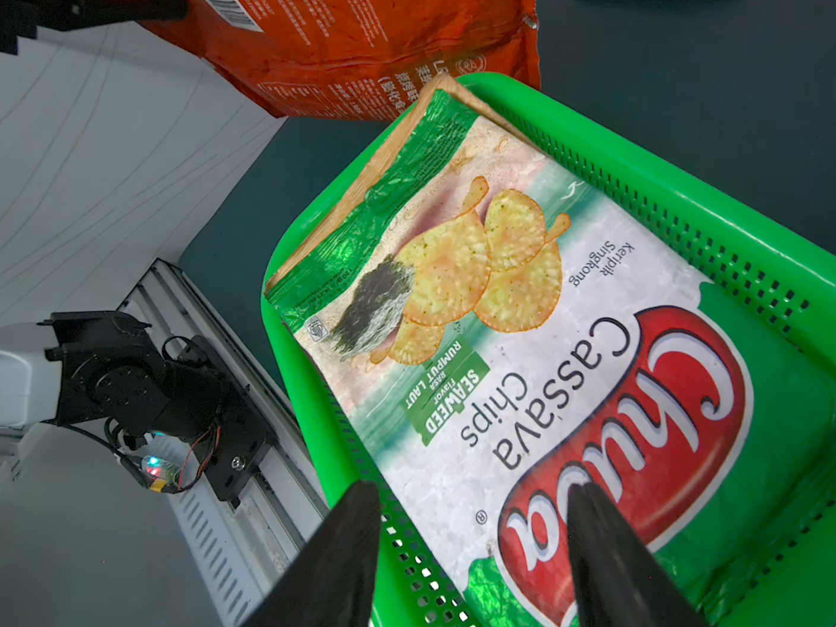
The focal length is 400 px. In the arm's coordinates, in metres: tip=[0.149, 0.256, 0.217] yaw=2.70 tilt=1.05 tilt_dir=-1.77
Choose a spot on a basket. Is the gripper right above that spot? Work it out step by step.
Basket: at (815, 298)
Going straight down, the gripper lands at: (591, 525)
Offset right in the image: about 0.129 m
Offset up in the image: about 0.087 m
Image right, in the arm's axes = (cos(yaw), sin(yaw)) = (cos(2.70), sin(2.70)) = (-0.904, 0.427)
Image up, in the arm's axes = (-sin(yaw), cos(yaw)) = (-0.427, -0.904)
Move = offset right * image right + offset up * image up = 0.129 * (-0.904, 0.427) + 0.087 * (-0.427, -0.904) = (-0.154, -0.024) m
Target = tip + move = (0.149, 0.256) + (-0.154, -0.024) = (-0.005, 0.232) m
Distance to move = sqrt((-0.154)^2 + (-0.024)^2) = 0.156 m
Lined up (within 0.02 m)? 0.156 >= 0.02, so no
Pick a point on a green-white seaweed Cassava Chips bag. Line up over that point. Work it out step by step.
Green-white seaweed Cassava Chips bag: at (529, 352)
Going straight down, the gripper lands at: (591, 525)
Offset right in the image: about -0.005 m
Offset up in the image: about 0.072 m
Image right, in the arm's axes = (cos(yaw), sin(yaw)) = (cos(2.70), sin(2.70)) = (-0.904, 0.427)
Image up, in the arm's axes = (-sin(yaw), cos(yaw)) = (-0.427, -0.904)
Move = offset right * image right + offset up * image up = -0.005 * (-0.904, 0.427) + 0.072 * (-0.427, -0.904) = (-0.026, -0.067) m
Target = tip + move = (0.149, 0.256) + (-0.026, -0.067) = (0.123, 0.189) m
Distance to move = sqrt((-0.026)^2 + (-0.067)^2) = 0.072 m
Lined up before moving (within 0.02 m)? 0.072 >= 0.02, so no
